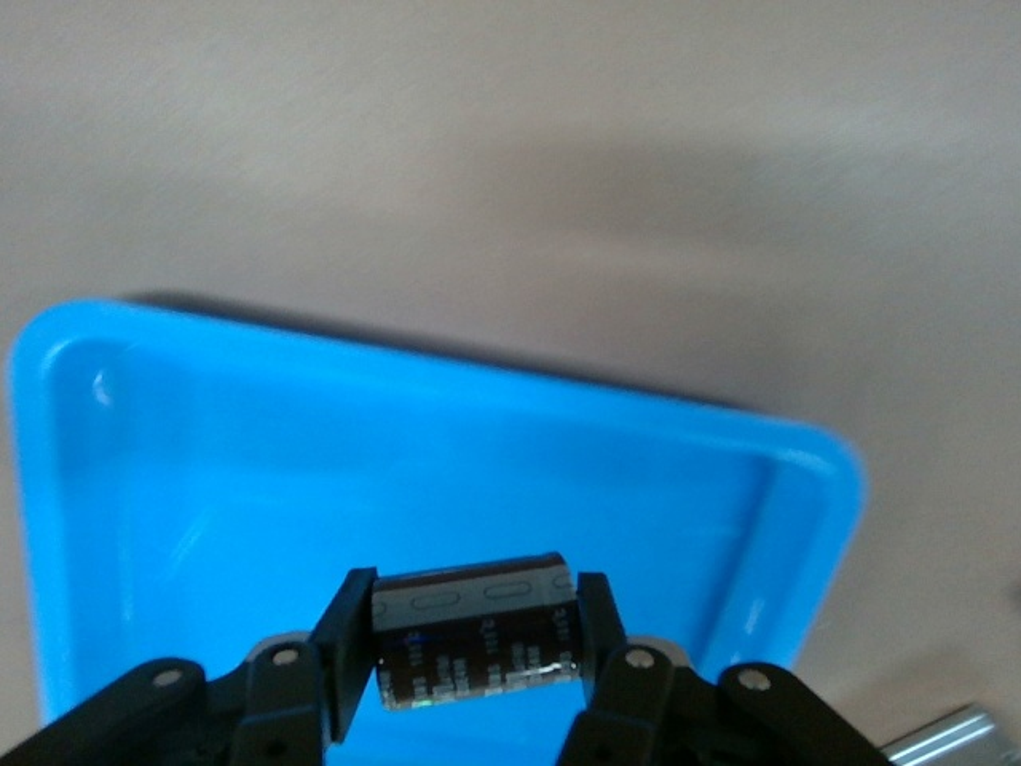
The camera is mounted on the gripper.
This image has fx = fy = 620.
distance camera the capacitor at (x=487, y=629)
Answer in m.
I'd estimate 0.133m.
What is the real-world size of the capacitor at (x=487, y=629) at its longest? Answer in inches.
Roughly 1.7in.
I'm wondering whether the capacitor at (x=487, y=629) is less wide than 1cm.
no
